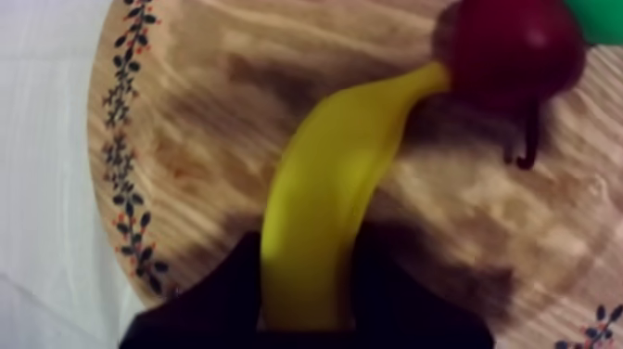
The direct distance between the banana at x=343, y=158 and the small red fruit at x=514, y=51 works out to 0.06 metres.
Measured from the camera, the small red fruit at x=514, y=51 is 0.09 metres away.
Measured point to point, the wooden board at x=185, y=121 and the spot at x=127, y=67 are 0.04 metres apart.
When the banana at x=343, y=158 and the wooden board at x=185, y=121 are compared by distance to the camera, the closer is the banana.
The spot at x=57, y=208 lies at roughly 0.17 metres from the camera.
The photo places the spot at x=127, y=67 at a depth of 0.15 metres.
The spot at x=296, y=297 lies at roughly 0.11 metres from the camera.
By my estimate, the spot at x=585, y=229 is 0.12 metres from the camera.
